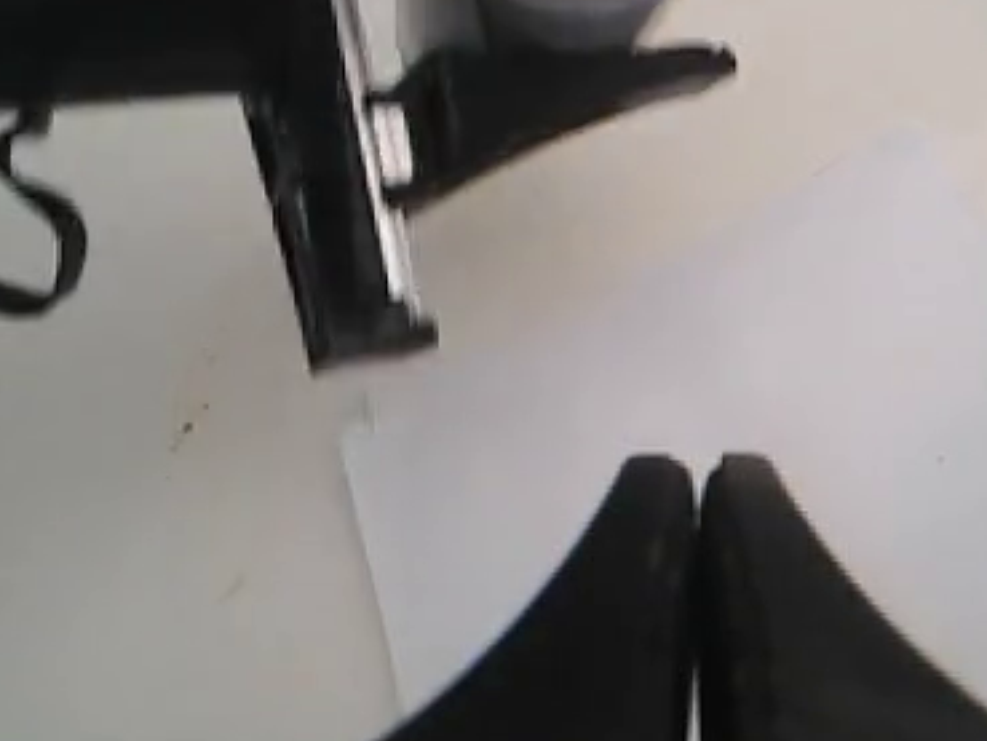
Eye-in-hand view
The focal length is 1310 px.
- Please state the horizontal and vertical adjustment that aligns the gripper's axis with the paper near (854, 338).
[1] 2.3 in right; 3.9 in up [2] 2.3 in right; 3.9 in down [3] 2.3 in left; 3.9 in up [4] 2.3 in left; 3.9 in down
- [2]
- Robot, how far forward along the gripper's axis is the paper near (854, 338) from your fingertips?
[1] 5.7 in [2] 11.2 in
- [2]
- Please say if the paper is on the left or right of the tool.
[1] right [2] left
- [1]
